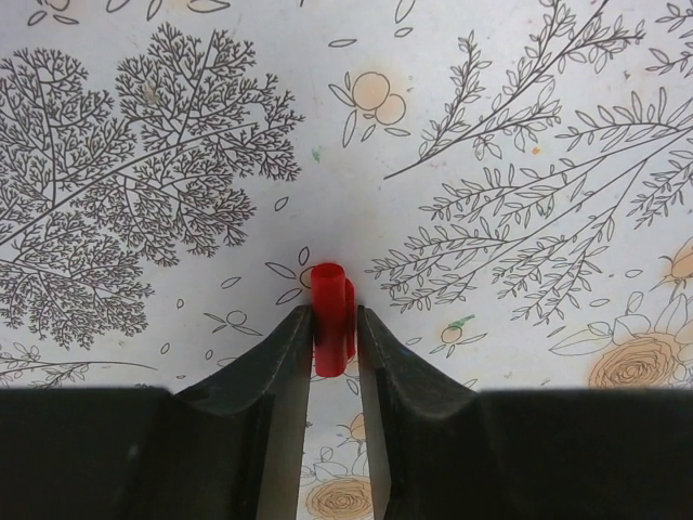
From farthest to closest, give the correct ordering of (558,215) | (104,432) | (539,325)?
(539,325) → (558,215) → (104,432)

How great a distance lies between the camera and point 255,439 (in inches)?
1.99

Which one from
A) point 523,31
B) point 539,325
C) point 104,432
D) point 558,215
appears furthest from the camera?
point 539,325

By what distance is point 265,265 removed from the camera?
13.9 centimetres

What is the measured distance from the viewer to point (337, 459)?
0.20 m

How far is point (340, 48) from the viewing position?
10.8 centimetres

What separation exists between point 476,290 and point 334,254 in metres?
0.05

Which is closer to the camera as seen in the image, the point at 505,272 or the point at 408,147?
the point at 408,147

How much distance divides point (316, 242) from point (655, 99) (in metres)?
0.11

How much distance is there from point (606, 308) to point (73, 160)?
18.8 cm

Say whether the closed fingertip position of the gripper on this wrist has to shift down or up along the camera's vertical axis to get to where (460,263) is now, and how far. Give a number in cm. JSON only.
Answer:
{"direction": "up", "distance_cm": 1.8}

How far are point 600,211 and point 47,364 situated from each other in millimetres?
200

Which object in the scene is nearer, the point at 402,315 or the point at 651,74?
the point at 651,74

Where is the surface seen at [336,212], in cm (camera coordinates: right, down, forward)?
(-0.1, -1.6, 13.1)

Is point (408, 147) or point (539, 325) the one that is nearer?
point (408, 147)

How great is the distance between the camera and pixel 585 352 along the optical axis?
0.17 m

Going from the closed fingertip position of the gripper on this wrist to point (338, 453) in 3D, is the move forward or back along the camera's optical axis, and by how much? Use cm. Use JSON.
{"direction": "forward", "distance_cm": 4.4}

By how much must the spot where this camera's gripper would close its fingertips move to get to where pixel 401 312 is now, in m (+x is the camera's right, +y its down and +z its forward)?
(0.024, 0.000, 0.004)

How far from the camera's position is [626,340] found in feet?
0.56

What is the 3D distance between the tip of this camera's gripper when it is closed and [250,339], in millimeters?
32

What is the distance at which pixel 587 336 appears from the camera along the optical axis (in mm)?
168

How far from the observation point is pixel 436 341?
163 mm

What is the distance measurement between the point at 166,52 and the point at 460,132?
8.1 cm

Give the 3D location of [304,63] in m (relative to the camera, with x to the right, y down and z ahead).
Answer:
(-0.009, -0.052, 0.109)

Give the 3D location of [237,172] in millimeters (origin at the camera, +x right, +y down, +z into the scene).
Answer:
(-29, -26, 122)

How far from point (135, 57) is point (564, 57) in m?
0.11

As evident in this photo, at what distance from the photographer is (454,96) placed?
0.12m
